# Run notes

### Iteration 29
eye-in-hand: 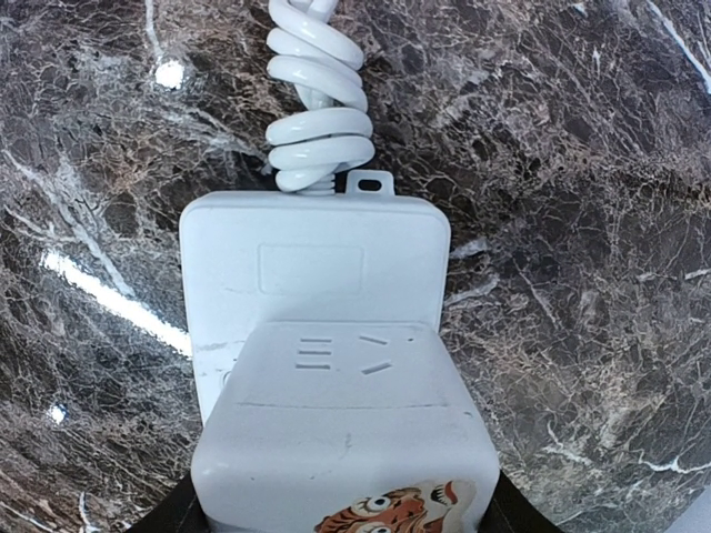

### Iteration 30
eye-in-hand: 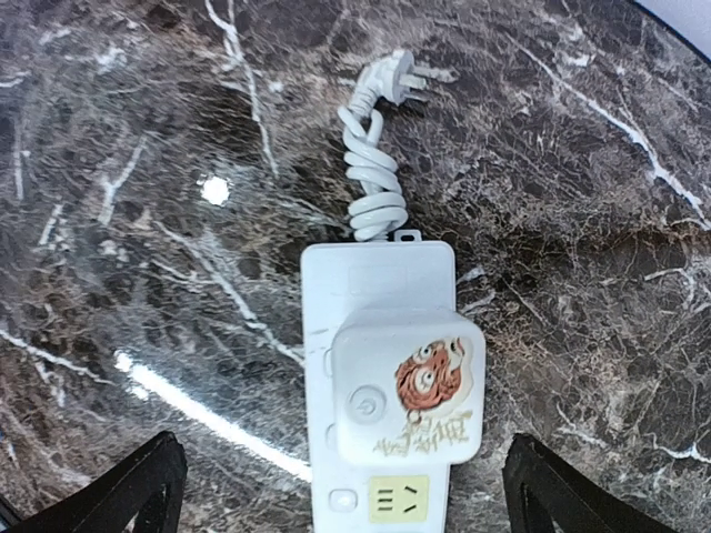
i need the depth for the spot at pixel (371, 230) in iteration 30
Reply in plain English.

Depth: 7.6 inches.

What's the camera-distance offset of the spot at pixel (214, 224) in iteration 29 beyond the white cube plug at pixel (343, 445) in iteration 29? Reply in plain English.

Around 1.6 inches, I think.

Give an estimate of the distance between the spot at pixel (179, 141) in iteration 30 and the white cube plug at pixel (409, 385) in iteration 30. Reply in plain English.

Close to 8.3 inches.

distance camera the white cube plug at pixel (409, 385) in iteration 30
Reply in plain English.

Estimated at 5.1 inches.

